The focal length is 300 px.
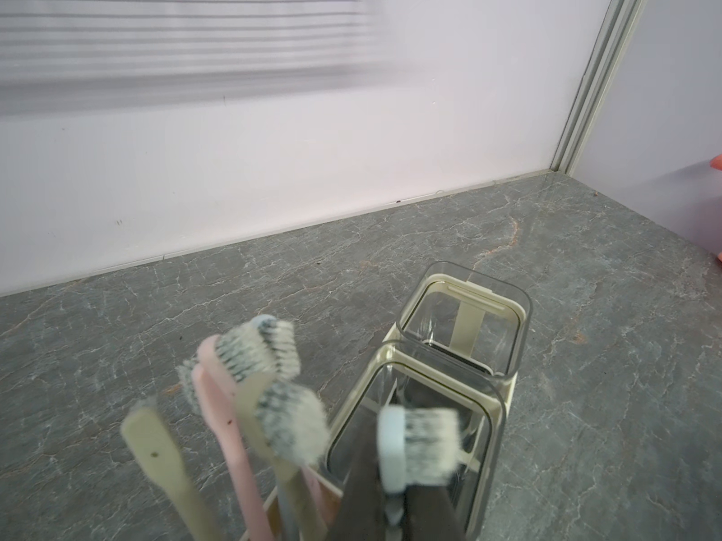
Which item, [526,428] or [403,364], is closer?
[403,364]

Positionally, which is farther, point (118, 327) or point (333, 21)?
point (333, 21)

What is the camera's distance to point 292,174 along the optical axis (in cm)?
45.2

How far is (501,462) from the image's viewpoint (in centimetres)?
22.9

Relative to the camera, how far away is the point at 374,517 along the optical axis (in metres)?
0.062

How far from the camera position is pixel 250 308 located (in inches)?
13.78

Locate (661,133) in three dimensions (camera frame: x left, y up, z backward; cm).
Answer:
(-50.9, 21.8, -47.1)

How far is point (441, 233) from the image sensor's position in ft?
1.467

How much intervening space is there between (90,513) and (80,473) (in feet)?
0.104

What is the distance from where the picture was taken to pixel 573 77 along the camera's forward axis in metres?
0.534

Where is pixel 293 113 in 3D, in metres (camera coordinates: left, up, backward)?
(0.087, 0.195, -0.409)

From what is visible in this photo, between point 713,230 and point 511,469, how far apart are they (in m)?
0.518

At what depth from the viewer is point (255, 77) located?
374mm

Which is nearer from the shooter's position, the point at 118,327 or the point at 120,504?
the point at 120,504

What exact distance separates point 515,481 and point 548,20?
1.972 ft

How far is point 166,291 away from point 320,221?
0.213 m

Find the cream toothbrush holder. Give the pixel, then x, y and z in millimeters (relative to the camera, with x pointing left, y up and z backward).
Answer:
[508,379], at (-85, -59, -170)

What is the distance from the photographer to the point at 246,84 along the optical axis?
37.4 centimetres

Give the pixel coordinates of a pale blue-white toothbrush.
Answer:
[416,445]
